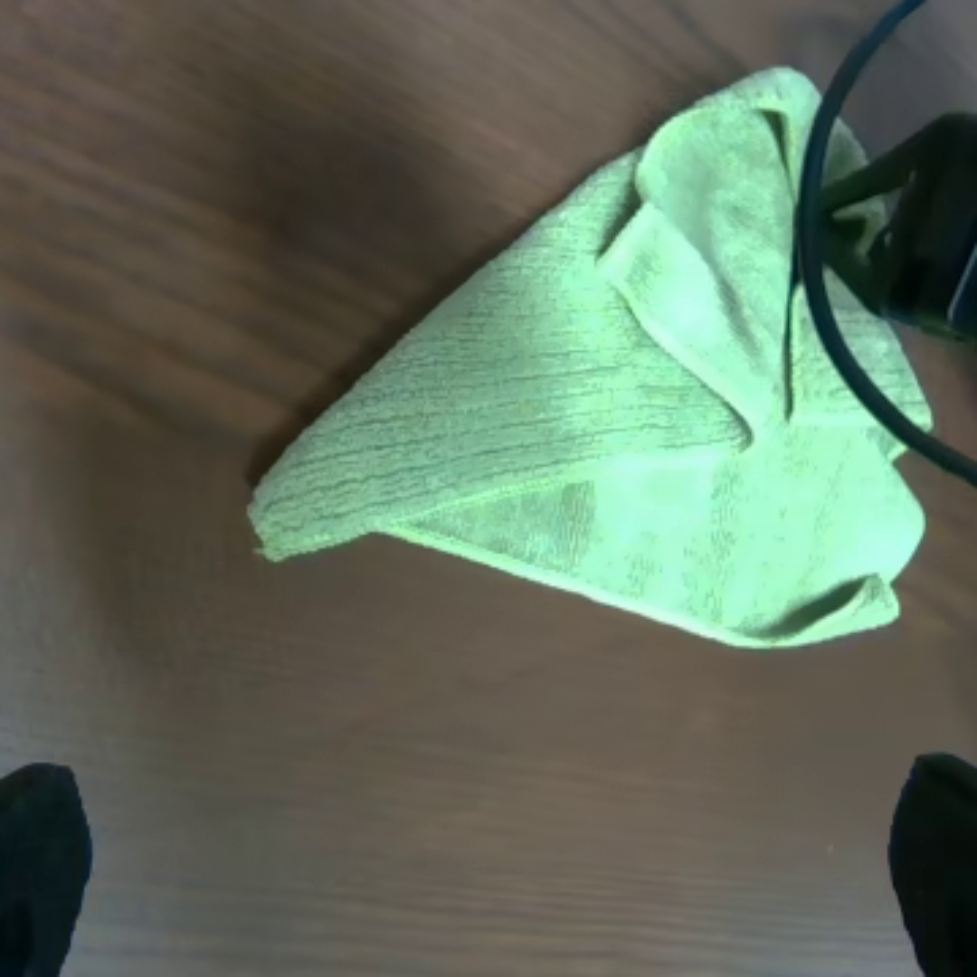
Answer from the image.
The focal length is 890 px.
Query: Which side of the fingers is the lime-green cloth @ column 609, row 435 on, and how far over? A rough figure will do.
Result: About 2 inches right, I think.
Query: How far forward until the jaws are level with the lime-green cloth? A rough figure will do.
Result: 8 inches more.
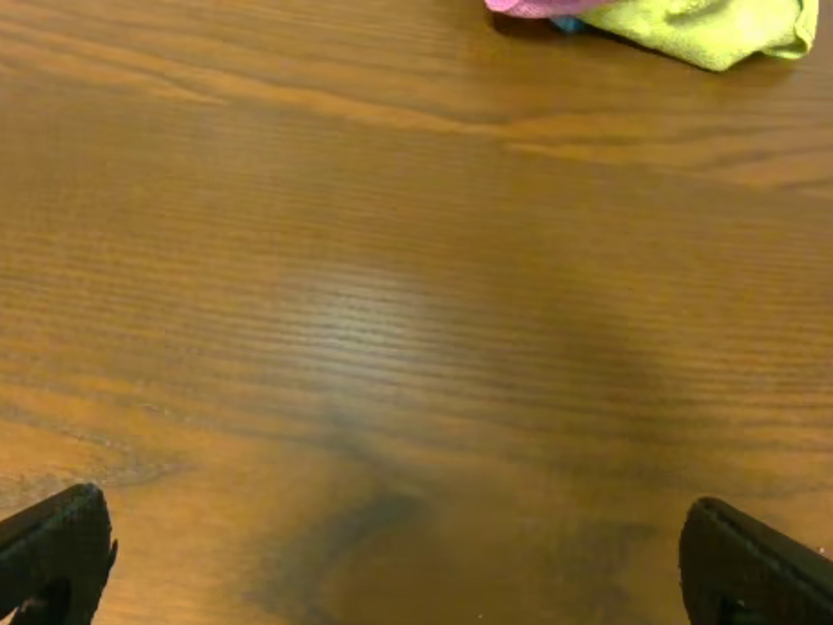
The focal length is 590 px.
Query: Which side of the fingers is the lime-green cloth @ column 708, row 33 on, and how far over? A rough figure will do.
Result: About 7 inches right, I think.
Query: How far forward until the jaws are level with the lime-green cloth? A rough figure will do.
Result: 12 inches more.
